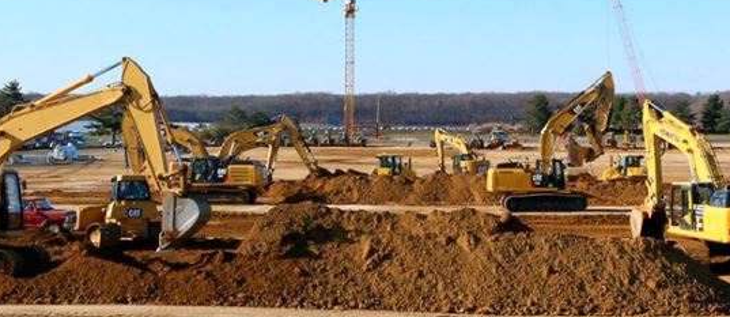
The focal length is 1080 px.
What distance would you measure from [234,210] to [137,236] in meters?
14.3

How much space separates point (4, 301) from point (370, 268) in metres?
6.33

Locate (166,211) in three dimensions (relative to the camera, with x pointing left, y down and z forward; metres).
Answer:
(3.92, 1.05, 21.33)

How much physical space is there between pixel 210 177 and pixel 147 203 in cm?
1670

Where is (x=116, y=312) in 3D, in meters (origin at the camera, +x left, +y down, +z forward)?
(4.07, 2.51, 17.66)

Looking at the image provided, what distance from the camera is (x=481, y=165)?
154 ft

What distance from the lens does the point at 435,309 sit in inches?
703

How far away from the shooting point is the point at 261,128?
45152 mm

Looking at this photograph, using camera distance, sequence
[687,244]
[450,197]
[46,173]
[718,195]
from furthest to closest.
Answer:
[46,173]
[450,197]
[687,244]
[718,195]

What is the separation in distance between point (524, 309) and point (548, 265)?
3.86 ft

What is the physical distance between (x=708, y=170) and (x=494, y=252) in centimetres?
870

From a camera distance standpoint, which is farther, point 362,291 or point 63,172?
point 63,172

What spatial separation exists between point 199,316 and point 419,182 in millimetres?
26043

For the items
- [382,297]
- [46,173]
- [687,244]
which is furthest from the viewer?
[46,173]

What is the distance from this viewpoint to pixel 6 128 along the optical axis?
20748 mm

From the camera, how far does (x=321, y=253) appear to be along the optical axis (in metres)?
19.5

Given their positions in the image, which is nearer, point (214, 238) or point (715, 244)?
point (715, 244)

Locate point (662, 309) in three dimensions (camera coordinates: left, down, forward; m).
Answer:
(-4.81, 2.44, 17.59)

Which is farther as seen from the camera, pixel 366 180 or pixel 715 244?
pixel 366 180

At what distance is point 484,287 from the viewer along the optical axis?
18274 millimetres

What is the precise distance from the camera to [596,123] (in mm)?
36066

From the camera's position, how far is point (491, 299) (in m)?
18.0

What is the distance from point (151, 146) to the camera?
865 inches
